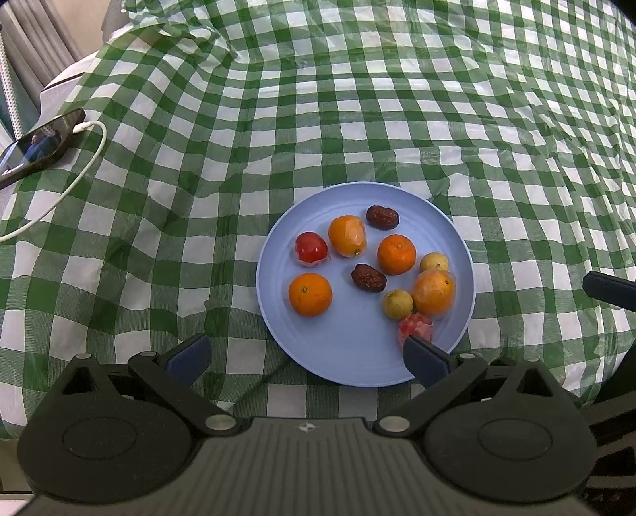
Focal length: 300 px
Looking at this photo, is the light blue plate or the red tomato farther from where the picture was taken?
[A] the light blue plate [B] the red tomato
B
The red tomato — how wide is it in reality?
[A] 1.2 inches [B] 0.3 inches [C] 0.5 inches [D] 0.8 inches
A
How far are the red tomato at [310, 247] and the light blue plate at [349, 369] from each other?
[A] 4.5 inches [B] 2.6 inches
A
